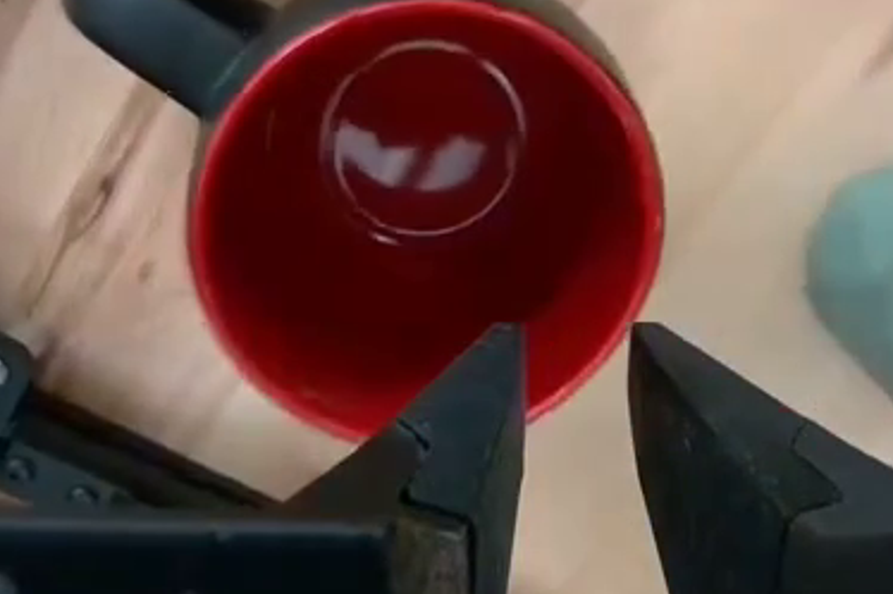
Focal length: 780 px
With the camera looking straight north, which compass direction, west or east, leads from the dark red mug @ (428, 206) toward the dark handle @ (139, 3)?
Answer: west
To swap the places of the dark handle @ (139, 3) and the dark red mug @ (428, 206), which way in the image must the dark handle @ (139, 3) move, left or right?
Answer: right
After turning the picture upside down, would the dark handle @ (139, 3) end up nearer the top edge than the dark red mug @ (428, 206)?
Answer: no
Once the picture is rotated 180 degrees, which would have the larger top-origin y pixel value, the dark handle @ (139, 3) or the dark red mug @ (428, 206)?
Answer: the dark handle
